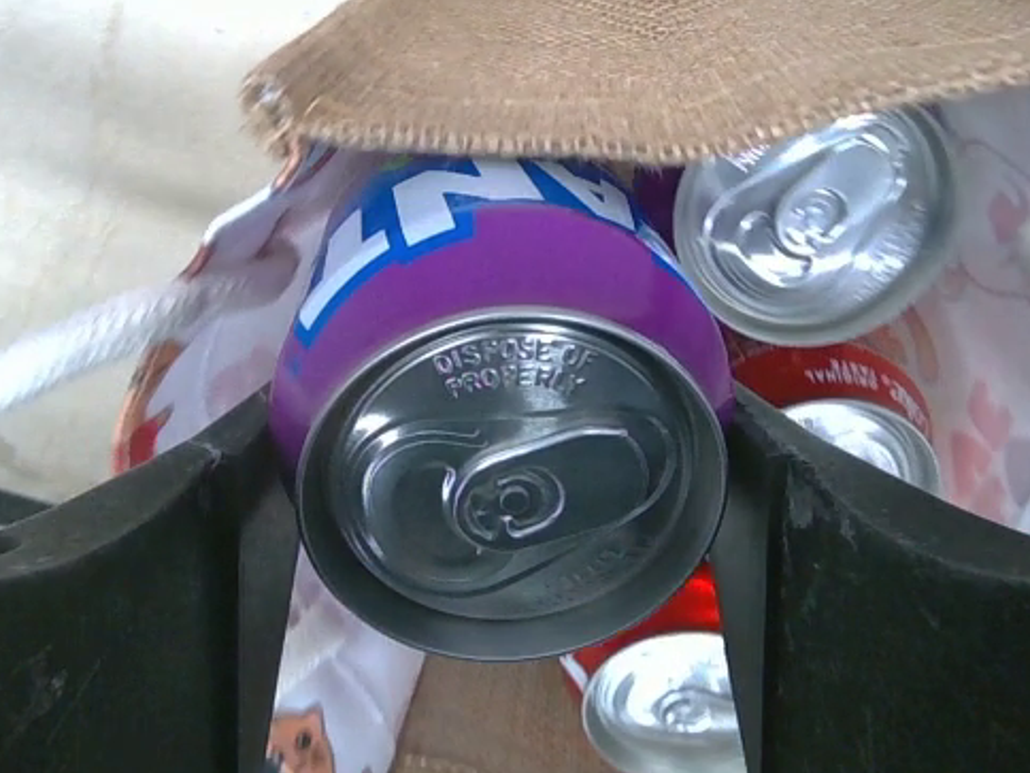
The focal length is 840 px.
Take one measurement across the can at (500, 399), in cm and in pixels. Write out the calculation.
Actual size ≈ 7.2 cm
Edge pixels: (494, 659), (507, 161)
Size in the image = √((507 - 494)² + (659 - 161)²) = 498 px
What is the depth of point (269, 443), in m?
0.123
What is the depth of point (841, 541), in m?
0.089
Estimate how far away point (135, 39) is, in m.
0.268
